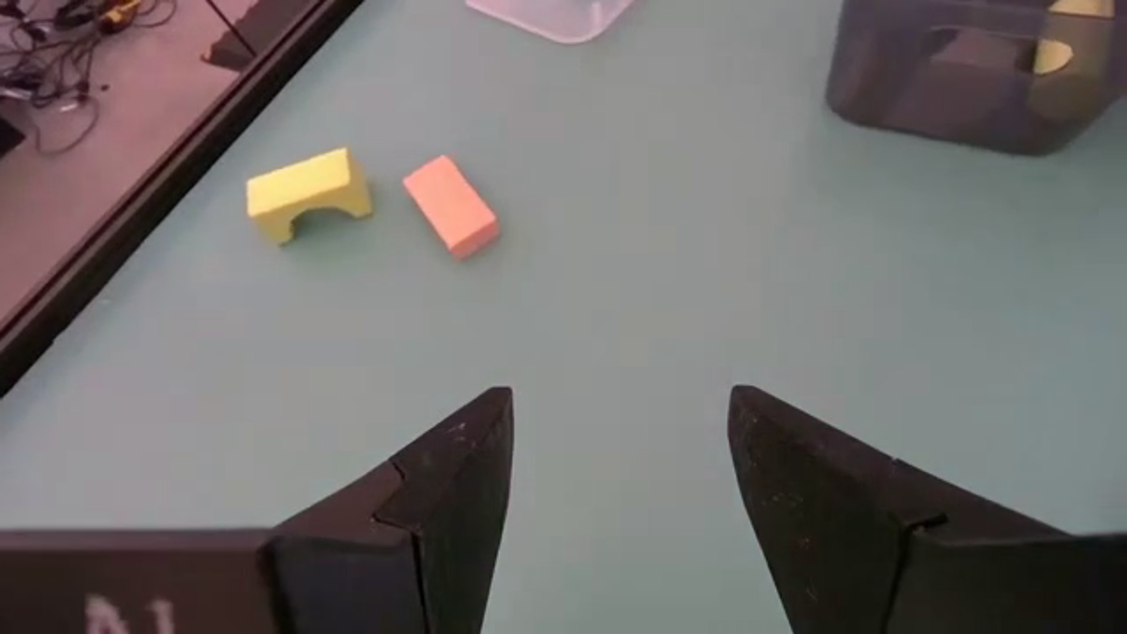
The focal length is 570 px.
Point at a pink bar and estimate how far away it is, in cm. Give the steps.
Position in the image: (449, 205)
Opposite edges: (428, 223), (476, 190)
Size in the image = √((476 - 428)² + (223 - 190)²) = 58 px
Actual size ≈ 3.2 cm
Distance from the camera = focal length × actual size / size in the image = 570 × 3.2 / 58 = 31.4 cm
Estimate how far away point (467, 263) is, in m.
0.312
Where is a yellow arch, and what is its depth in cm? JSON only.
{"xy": [309, 191], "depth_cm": 31.3}
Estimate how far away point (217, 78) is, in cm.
181.7
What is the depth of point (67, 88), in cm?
190.9
